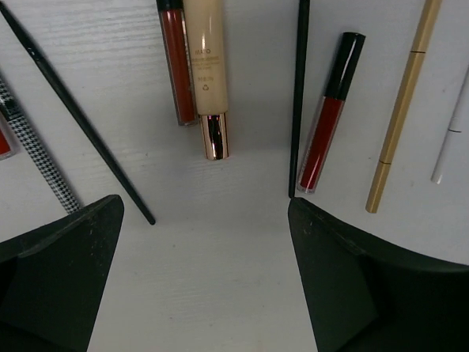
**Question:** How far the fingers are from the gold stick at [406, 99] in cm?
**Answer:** Approximately 15.1 cm

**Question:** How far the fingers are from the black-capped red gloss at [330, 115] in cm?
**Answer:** Approximately 10.1 cm

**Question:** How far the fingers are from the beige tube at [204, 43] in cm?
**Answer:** Approximately 8.6 cm

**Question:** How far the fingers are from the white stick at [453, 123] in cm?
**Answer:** Approximately 18.7 cm

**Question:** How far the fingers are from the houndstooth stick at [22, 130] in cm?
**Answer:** Approximately 12.5 cm

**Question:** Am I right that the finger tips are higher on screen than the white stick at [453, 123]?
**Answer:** No

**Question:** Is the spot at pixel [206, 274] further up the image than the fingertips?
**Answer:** No

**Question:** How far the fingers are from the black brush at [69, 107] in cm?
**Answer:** Approximately 10.4 cm

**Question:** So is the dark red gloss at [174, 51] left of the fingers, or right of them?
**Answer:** Left

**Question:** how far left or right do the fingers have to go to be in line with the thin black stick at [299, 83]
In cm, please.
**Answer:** 5.7 cm to the right

